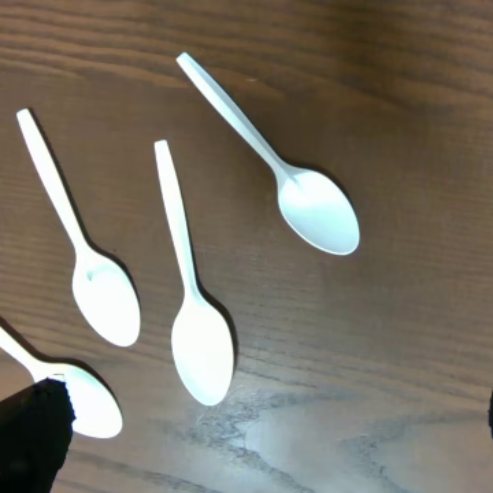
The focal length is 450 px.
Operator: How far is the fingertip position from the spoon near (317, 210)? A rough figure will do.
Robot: Roughly 19 cm.
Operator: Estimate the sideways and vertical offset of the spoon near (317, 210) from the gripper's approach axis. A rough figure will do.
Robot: 3 cm right and 3 cm down.
